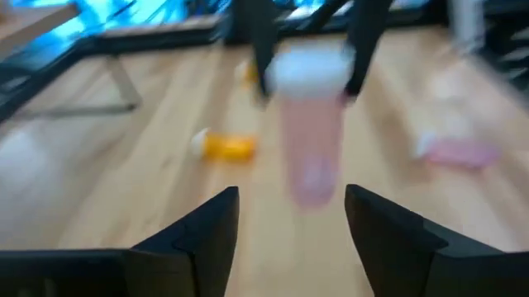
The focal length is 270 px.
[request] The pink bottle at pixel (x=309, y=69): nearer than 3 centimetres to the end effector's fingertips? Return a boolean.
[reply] false
